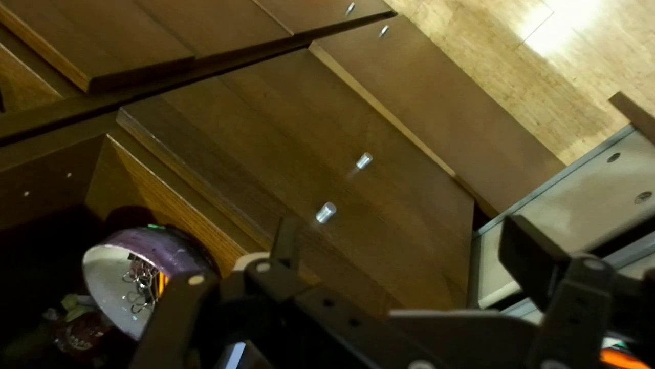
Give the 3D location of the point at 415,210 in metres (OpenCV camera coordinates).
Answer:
(0.101, 0.029, 0.444)

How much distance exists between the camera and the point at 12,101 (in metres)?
0.305

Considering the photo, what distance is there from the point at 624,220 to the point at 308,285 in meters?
0.342

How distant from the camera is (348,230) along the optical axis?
348mm

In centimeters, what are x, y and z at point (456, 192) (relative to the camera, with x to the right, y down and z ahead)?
(18.5, 0.8, 55.0)

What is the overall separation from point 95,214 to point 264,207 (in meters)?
0.161

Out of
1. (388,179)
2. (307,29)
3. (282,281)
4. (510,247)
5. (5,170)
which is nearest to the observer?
(282,281)

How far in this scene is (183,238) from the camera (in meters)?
0.296

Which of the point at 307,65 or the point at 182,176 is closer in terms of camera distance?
the point at 182,176

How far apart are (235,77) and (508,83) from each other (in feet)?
3.242

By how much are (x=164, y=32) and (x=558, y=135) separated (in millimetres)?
1156

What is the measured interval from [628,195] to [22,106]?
526 millimetres

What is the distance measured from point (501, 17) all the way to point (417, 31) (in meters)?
0.235

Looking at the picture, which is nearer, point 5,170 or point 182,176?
point 5,170

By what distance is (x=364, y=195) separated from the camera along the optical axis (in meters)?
0.402

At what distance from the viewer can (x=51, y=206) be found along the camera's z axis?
0.300 m

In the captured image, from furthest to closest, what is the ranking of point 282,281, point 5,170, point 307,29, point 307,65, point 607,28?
point 607,28
point 307,29
point 307,65
point 5,170
point 282,281

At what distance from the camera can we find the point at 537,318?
0.332 m

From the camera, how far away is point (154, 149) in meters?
0.289

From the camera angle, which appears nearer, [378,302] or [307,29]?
[378,302]

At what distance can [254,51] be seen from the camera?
0.483m

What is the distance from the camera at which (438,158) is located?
57.1 cm

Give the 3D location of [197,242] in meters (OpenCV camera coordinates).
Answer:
(-0.107, 0.045, 0.302)
